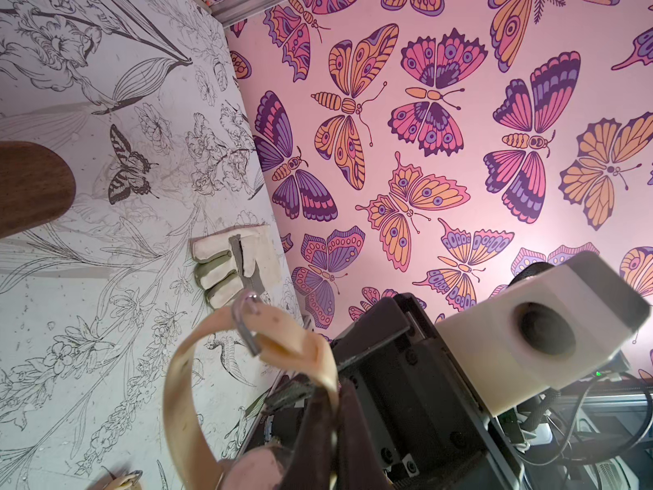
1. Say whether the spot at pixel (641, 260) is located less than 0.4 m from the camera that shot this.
no
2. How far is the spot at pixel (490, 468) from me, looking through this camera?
about 0.119 m
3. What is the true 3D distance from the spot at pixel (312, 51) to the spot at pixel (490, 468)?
about 0.717 m
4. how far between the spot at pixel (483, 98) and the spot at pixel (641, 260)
about 0.463 m
